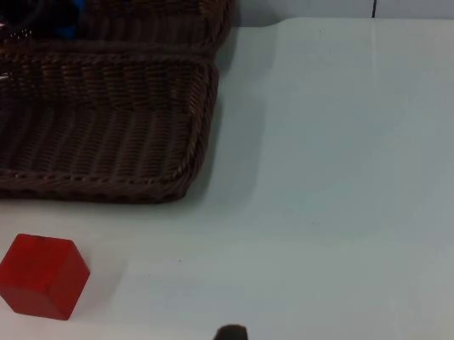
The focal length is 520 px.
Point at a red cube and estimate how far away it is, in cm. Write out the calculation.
Pixel: (43, 275)
Edge pixels: (38, 316), (49, 237)
Size in the image = sqrt((49 - 38)^2 + (316 - 237)^2) = 80 px
True size ≈ 6.6 cm
Distance from the camera = focal length * true size / size in the image = 520 * 6.6 / 80 = 42.9 cm
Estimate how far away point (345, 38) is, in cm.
68.5
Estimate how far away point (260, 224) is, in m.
0.490
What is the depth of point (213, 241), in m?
0.479
